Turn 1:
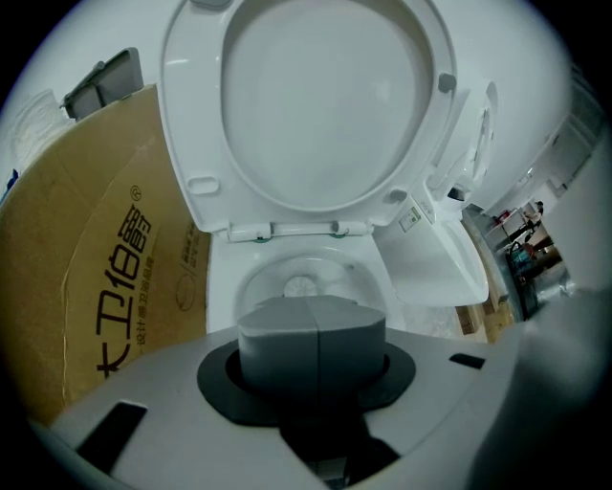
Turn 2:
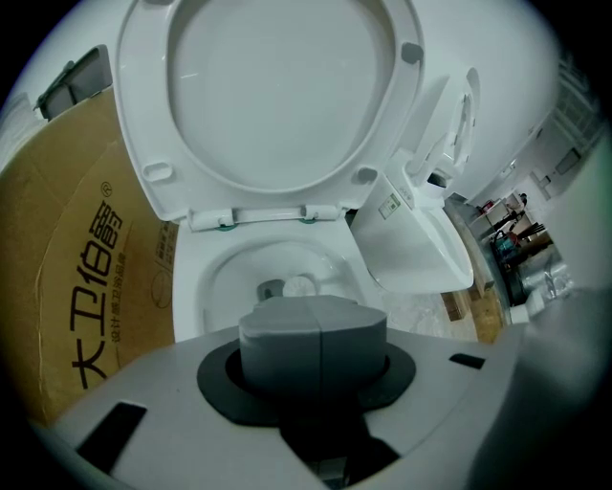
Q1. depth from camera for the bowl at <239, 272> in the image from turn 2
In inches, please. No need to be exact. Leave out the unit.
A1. 12

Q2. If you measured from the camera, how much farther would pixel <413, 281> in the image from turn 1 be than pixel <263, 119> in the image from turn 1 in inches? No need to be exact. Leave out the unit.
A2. 18

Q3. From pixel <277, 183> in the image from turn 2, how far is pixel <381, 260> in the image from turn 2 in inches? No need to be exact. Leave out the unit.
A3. 25

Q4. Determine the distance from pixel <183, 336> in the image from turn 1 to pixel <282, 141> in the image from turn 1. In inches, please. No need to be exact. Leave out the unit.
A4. 21

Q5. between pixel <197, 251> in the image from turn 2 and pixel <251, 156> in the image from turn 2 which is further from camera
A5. pixel <197, 251> in the image from turn 2

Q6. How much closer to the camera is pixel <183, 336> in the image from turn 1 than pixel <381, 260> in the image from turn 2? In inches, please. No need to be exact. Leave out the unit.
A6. 14

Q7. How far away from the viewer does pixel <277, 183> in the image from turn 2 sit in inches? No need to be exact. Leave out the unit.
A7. 8

